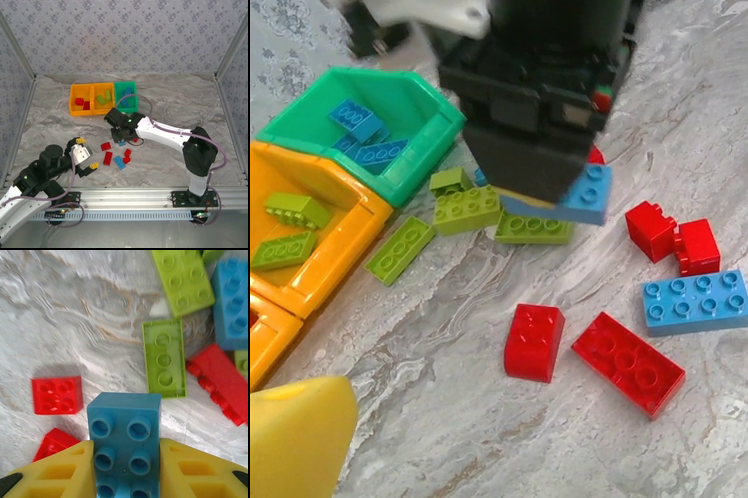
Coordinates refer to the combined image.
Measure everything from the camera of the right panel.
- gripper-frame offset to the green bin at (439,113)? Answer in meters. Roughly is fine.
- 0.12m to the left, 0.01m up, 0.36m forward
